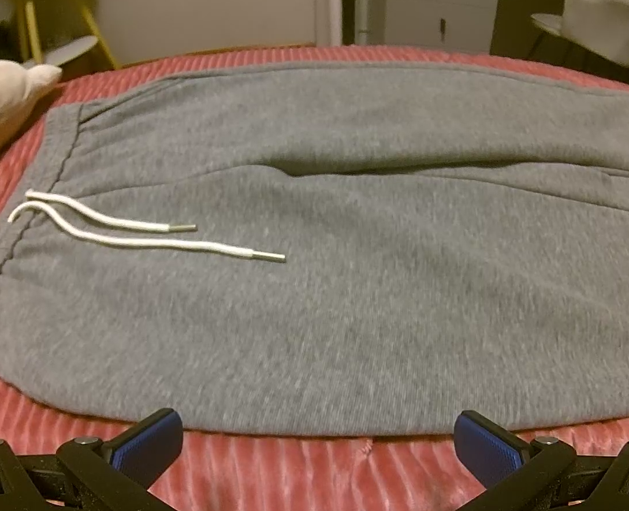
Check which of point (x=428, y=407) and point (x=216, y=41) is farther from the camera.
[a] point (x=428, y=407)
[b] point (x=216, y=41)
Answer:
[b] point (x=216, y=41)
Check which of point (x=466, y=238) and point (x=108, y=389) is farther from the camera.
[a] point (x=108, y=389)
[b] point (x=466, y=238)
Answer:
[b] point (x=466, y=238)
Check which of point (x=145, y=504) and point (x=538, y=381) is farther from the camera.
[a] point (x=538, y=381)
[b] point (x=145, y=504)
Answer:
[a] point (x=538, y=381)
Estimate the distance from the camera to point (x=77, y=62).
[a] 1512 mm
[b] 812 mm
[c] 436 mm
[d] 2816 mm
Answer:
[a] 1512 mm
What is the true 3D distance from point (x=466, y=238) to point (x=108, y=389)?
[a] 59 mm
[b] 266 mm
[c] 161 mm
[d] 98 mm
Answer:
[b] 266 mm
Based on this photo, what's the distance between point (x=145, y=504) and point (x=538, y=381)?
[a] 126 mm
[b] 68 mm
[c] 37 mm
[d] 233 mm
Answer:
[d] 233 mm
